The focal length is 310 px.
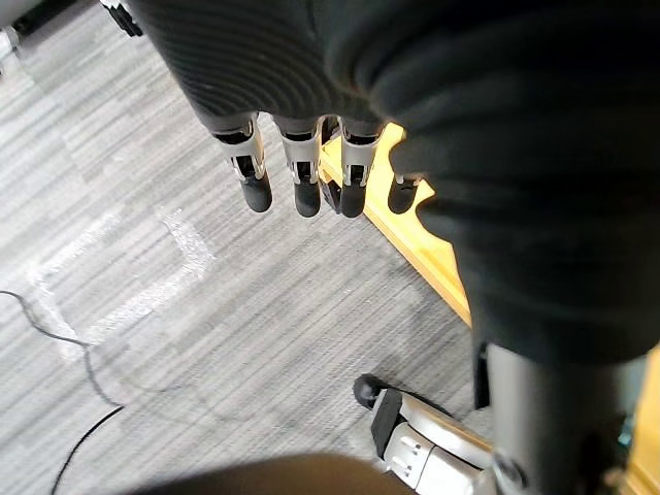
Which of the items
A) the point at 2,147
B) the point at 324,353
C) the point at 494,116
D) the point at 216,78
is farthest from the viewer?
the point at 2,147

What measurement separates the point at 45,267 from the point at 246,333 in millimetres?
574

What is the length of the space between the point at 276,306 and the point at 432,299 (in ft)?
1.04

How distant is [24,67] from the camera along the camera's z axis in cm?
108.2

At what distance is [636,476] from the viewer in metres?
0.31

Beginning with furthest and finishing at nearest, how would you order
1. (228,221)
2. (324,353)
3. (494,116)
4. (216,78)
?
(228,221), (324,353), (216,78), (494,116)

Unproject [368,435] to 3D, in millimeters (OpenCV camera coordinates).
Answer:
(55, 316, 552)

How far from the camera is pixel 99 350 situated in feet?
2.24

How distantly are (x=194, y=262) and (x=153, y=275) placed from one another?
4.04 inches

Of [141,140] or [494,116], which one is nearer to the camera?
[494,116]

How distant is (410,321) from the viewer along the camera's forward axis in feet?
1.96

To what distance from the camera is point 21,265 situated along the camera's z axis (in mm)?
791

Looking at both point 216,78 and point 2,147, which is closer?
point 216,78

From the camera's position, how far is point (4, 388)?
68.4cm

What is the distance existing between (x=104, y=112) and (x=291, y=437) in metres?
1.06

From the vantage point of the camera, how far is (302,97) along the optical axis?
0.08 m

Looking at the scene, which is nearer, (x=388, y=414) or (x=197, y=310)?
(x=388, y=414)

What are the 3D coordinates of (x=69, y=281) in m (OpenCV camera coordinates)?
(-0.650, 0.058, 0.756)

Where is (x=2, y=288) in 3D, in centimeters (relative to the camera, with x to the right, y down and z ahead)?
(-84.4, 7.9, 77.6)

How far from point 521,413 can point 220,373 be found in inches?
25.98

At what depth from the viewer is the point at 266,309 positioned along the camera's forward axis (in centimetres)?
65.5

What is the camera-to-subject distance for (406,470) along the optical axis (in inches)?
17.46

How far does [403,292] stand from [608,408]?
1.866 feet
